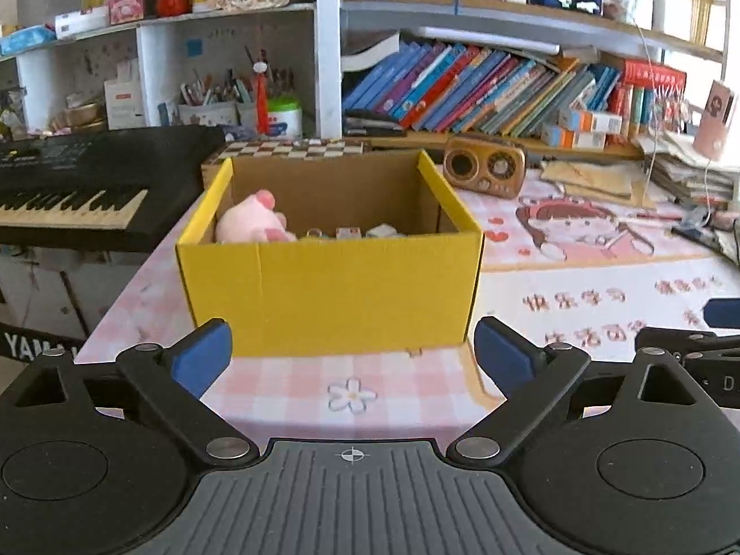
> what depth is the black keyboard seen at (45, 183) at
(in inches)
26.4 inches
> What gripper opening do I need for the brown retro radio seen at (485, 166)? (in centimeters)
8.5 centimeters
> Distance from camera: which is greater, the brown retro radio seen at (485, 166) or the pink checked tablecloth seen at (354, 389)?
the brown retro radio
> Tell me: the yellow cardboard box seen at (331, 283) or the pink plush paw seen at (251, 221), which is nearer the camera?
the yellow cardboard box
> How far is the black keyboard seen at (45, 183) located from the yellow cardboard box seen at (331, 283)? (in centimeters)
68.9 centimeters
